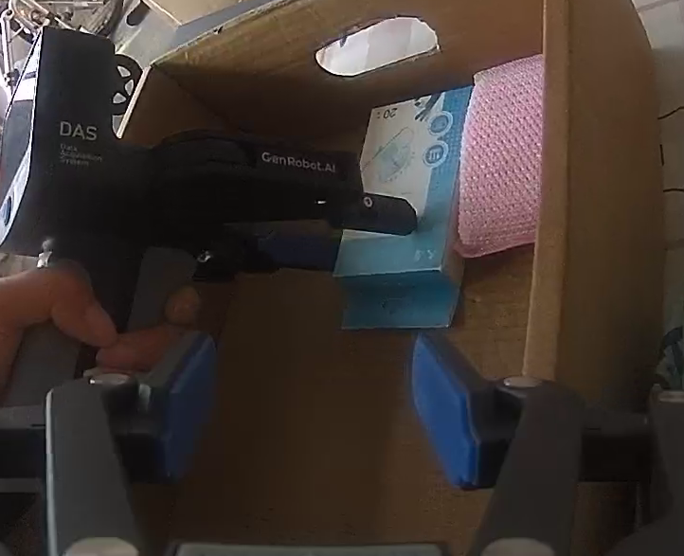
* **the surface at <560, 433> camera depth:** 82 millimeters.
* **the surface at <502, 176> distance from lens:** 332 millimeters.
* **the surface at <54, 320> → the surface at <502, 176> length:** 211 millimeters.
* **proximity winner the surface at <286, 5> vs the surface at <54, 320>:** The surface at <54, 320>.
